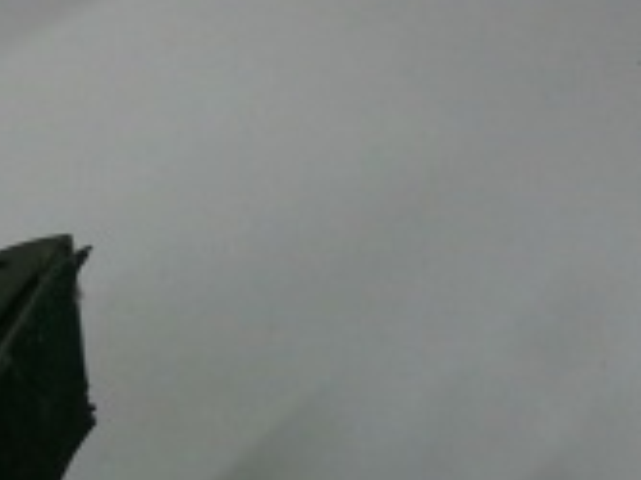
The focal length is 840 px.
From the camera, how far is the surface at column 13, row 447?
Roughly 3.0 inches.
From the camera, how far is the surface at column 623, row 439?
Roughly 5.0 inches.
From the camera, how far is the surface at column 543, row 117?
Roughly 6.6 inches.
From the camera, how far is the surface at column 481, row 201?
Roughly 6.2 inches.
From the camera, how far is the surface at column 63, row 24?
Roughly 7.8 inches.
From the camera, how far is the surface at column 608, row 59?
Roughly 7.0 inches.
